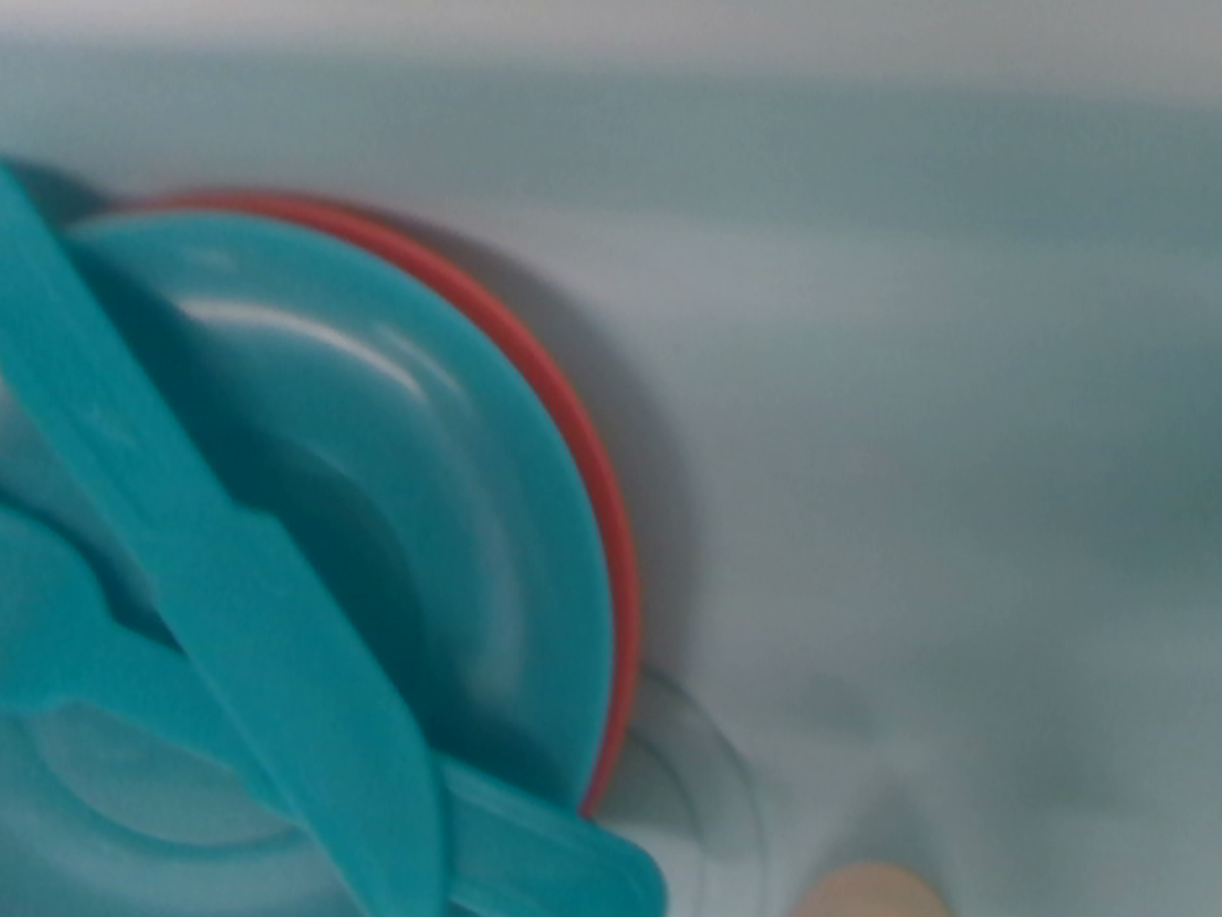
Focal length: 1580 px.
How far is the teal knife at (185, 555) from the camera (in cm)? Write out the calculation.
Real size ≈ 1.4 cm
Opposite edges: (149, 580), (250, 511)
Size in the image = √((250 - 149)² + (580 - 511)²) = 122 px
Distance = focal length · real size / size in the image = 1580 · 1.4 / 122 = 18.1 cm
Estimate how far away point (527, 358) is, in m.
0.187
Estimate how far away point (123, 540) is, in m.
0.181
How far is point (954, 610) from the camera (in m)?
0.194
